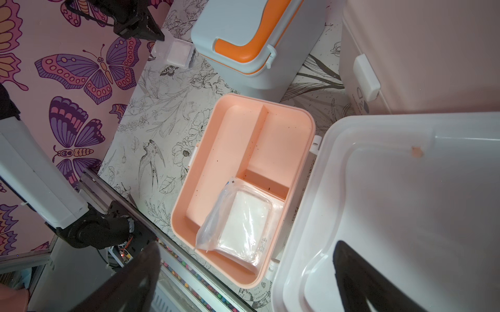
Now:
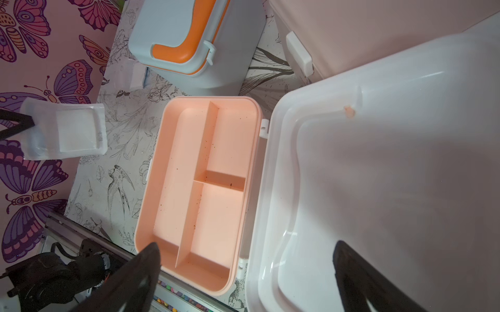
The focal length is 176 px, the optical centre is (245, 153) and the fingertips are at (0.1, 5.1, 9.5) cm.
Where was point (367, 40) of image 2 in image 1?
[447, 85]
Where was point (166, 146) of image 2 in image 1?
[211, 137]
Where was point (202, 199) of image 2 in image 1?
[238, 195]
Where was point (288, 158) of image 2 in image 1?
[336, 177]
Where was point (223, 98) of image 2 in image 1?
[277, 105]
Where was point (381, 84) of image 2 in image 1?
[457, 134]
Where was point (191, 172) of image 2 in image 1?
[233, 168]
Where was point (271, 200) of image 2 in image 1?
[310, 214]
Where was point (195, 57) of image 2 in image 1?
[256, 60]
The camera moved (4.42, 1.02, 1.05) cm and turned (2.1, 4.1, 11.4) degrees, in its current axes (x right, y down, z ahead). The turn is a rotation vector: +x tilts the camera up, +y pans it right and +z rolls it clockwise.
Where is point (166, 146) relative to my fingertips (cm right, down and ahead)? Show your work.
Match in image 1: (211, 137)
Lens distortion: small
Corrected for the turn = (211, 137) rotated by (-2.1, -4.1, -11.4) degrees = (196, 152)
Shift in x = 196 − 166 = 30 px
Pixels from centre = 196 − 245 = -49 px
Depth = (focal length × move right − pixels from centre × move ahead) / shift = (176 × 4.42 − (-49) × 1.05) / 30 = (777.92 − (-51.45)) / 30 = 829.37 / 30 = 27.6 cm
Right of the camera ≈ -12.3 cm
Down from the camera ≈ -1.0 cm
Offset = (right, down, depth) − fingertips = (-12.3, -1.0, 27.6) − (0.1, 5.1, 9.5) = (-12.4, -6.1, 18.1) cm
Is that point where the fingertips would close? no
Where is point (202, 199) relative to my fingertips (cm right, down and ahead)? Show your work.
Match in image 1: (238, 195)
Lens distortion: small
Corrected for the turn = (238, 195) rotated by (-2.1, -4.1, -11.4) degrees = (235, 204)
Shift in x = 235 − 202 = 33 px
Pixels from centre = 235 − 245 = -10 px
Depth = (focal length × move right − pixels from centre × move ahead) / shift = (176 × 4.42 − (-10) × 1.05) / 33 = (777.92 − (-10.5)) / 33 = 788.42 / 33 = 23.9 cm
Right of the camera ≈ -5.8 cm
Down from the camera ≈ 5.8 cm
Offset = (right, down, depth) − fingertips = (-5.8, 5.8, 23.9) − (0.1, 5.1, 9.5) = (-5.9, 0.7, 14.4) cm
Is that point where the fingertips would close? no
